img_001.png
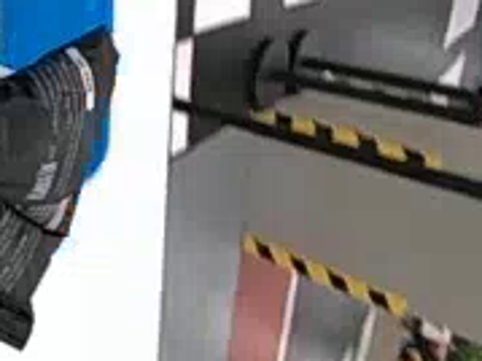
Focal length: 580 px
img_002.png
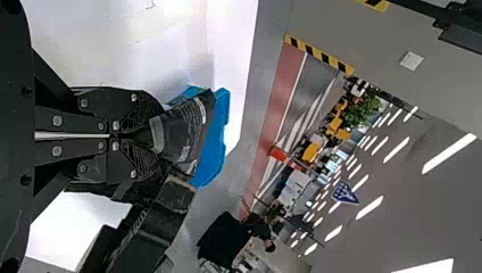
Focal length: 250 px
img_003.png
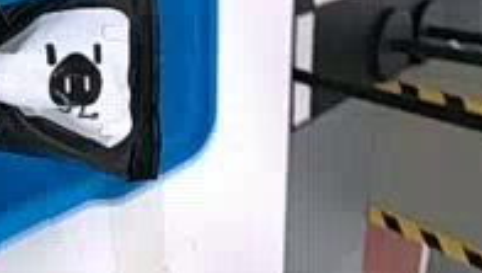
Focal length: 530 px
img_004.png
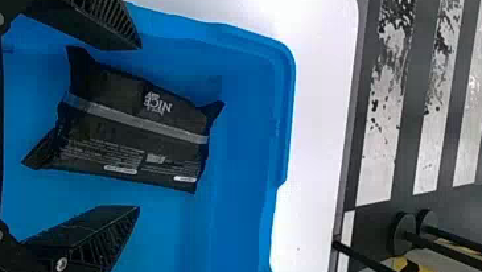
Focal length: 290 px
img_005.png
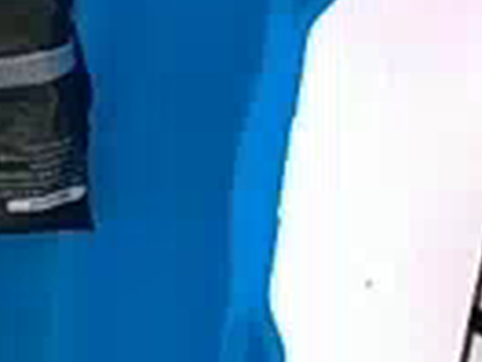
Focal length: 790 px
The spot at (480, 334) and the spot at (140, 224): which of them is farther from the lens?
the spot at (480, 334)
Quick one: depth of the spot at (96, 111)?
approx. 22 cm
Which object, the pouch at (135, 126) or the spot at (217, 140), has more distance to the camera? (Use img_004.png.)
the spot at (217, 140)
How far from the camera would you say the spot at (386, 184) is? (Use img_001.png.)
approx. 247 cm
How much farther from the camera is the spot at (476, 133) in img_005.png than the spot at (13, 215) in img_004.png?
14 cm
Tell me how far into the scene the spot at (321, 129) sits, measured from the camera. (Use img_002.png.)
approx. 966 cm
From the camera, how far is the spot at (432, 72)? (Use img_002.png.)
approx. 197 cm
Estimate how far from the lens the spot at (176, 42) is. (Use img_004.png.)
approx. 20 cm
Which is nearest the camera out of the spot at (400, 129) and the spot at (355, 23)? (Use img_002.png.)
the spot at (355, 23)
